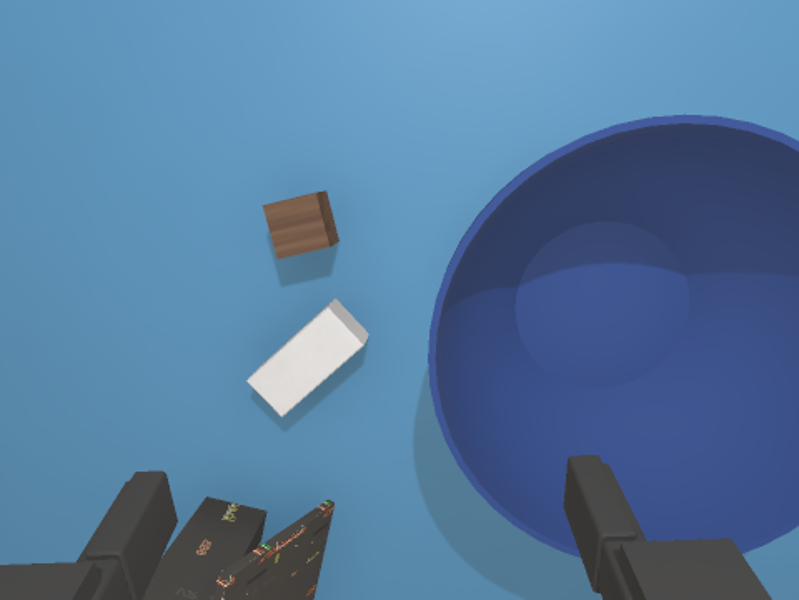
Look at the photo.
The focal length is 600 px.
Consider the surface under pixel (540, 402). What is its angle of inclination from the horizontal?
about 53 degrees

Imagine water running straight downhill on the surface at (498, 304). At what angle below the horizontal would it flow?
about 51 degrees

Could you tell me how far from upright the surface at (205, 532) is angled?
about 0 degrees

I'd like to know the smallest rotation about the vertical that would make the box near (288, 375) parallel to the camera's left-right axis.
about 42 degrees

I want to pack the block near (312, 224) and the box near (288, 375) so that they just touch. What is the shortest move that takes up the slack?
about 3.1 centimetres

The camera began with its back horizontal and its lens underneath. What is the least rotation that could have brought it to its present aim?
about 13 degrees

